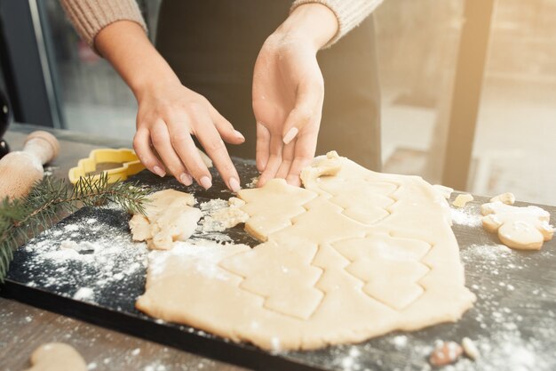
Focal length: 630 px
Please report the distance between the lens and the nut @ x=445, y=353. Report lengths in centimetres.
46.5 cm
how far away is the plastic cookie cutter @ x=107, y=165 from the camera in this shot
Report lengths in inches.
30.7 in
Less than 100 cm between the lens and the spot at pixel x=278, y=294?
yes
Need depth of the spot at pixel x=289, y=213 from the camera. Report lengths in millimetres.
614 mm
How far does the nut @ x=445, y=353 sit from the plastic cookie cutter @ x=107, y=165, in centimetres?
48.1 cm
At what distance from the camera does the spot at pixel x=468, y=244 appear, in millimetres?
587 mm
